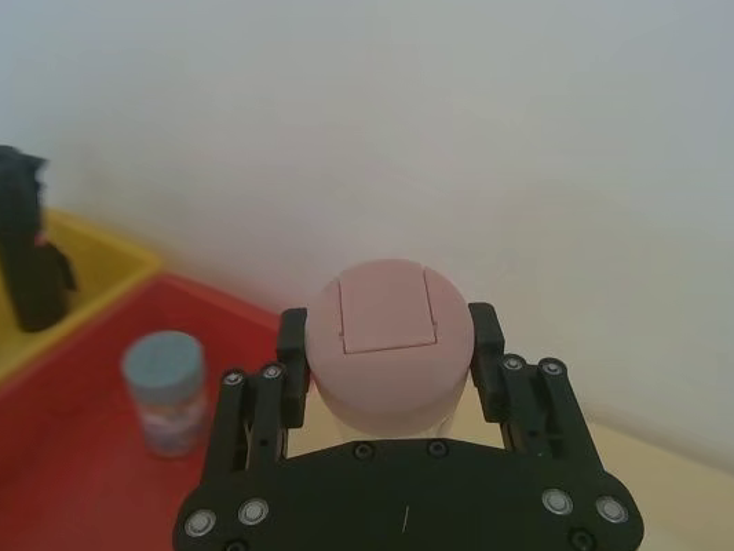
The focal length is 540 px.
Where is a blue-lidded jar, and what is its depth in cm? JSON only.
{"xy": [164, 367], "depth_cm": 34.7}
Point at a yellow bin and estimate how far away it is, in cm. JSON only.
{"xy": [112, 266], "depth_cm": 47.9}
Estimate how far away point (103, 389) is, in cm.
41.2
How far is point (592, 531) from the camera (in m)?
0.098
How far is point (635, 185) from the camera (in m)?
0.295
